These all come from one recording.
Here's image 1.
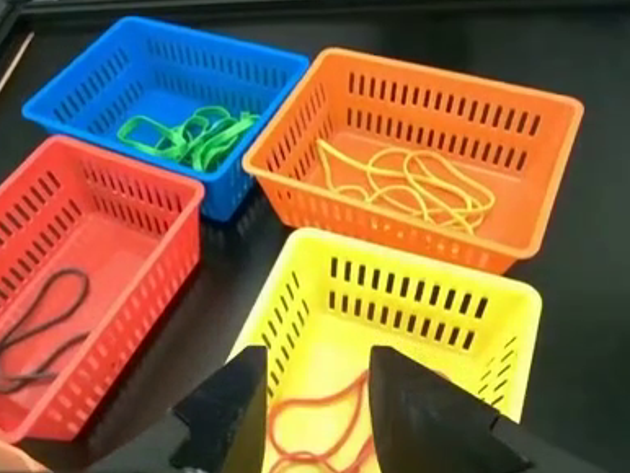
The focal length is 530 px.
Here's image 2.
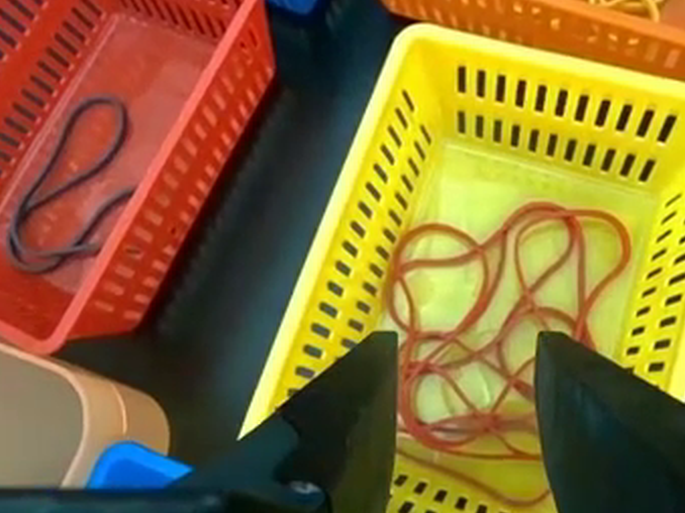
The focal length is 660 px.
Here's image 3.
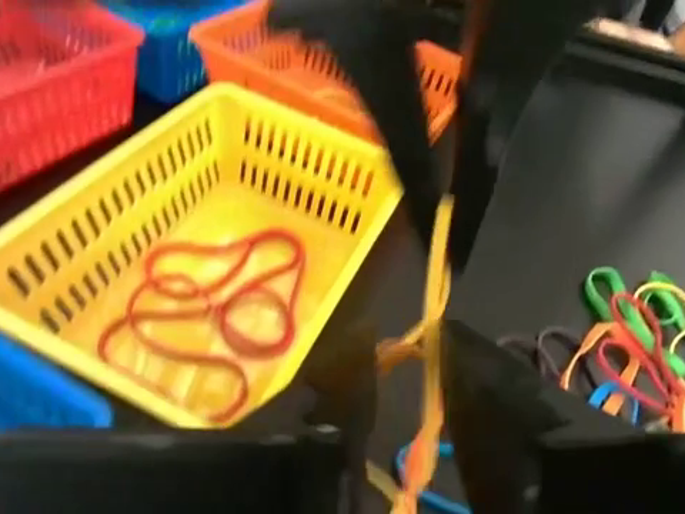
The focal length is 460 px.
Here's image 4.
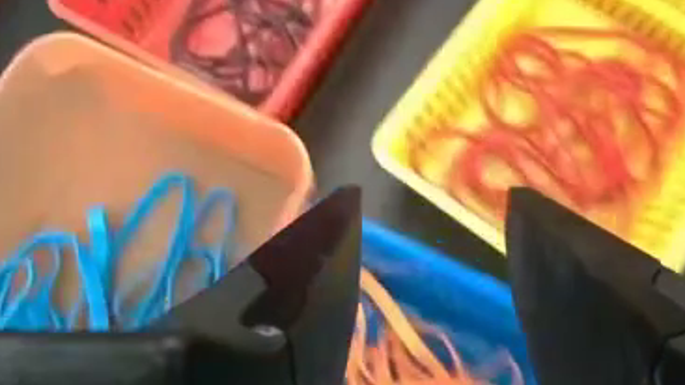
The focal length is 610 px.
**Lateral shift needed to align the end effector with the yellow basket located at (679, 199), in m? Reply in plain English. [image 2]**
It's 0.079 metres to the right.

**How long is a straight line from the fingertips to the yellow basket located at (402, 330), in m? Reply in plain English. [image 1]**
I estimate 0.171 metres.

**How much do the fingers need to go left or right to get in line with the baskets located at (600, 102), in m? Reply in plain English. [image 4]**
Estimate: 0.093 metres to the right.

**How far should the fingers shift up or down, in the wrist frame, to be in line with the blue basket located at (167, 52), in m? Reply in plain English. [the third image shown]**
Approximately 0.079 metres up.

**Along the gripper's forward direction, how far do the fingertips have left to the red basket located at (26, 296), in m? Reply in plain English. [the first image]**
0.198 metres.

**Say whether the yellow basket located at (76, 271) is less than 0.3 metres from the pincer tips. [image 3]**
Yep.

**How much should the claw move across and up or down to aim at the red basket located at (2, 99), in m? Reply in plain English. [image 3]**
Jog 0.170 metres to the left and 0.054 metres up.

